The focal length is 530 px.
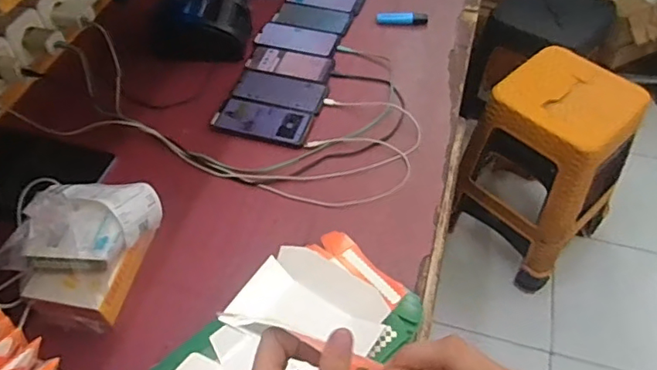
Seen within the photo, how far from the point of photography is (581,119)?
1.294m

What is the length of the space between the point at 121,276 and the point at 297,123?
38.3cm

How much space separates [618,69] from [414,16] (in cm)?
138.4

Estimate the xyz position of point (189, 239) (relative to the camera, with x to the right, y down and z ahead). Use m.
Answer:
(-0.211, 0.082, 0.803)

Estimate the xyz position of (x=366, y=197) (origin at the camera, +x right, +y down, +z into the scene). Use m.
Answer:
(0.058, 0.018, 0.805)

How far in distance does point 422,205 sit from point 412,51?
1.291 ft

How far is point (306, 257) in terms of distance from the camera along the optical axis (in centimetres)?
71.5

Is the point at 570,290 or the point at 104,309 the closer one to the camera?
the point at 104,309

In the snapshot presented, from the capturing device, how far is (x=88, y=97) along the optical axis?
3.011ft

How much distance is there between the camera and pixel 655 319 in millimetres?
1669

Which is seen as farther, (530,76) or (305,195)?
(530,76)

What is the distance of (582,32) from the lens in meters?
1.527

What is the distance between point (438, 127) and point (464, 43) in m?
0.247

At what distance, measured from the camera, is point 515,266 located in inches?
64.67

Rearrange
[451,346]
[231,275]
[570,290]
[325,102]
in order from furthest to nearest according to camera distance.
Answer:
[570,290]
[325,102]
[231,275]
[451,346]

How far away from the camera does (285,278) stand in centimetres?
70.2

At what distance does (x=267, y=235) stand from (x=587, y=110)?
3.043ft

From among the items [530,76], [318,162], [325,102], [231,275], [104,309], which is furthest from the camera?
[530,76]

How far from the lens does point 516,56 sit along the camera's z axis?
1.591 meters

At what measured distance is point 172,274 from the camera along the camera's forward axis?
2.550 ft

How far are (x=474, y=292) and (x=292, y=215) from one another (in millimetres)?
1093

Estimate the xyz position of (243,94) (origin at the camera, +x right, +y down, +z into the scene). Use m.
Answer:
(-0.157, -0.168, 0.972)
